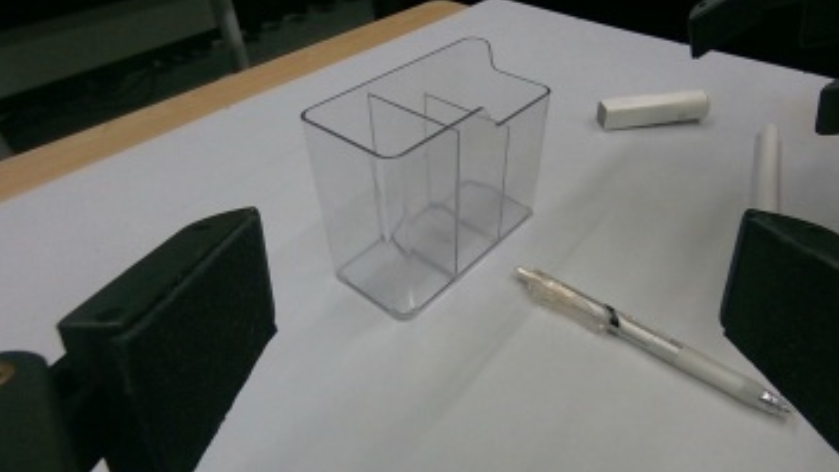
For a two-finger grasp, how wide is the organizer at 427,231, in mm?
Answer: around 134 mm
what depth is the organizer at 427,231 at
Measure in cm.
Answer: around 25.2 cm
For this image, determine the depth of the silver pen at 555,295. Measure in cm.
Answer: around 28.4 cm
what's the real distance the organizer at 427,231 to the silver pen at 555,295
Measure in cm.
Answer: around 8.3 cm
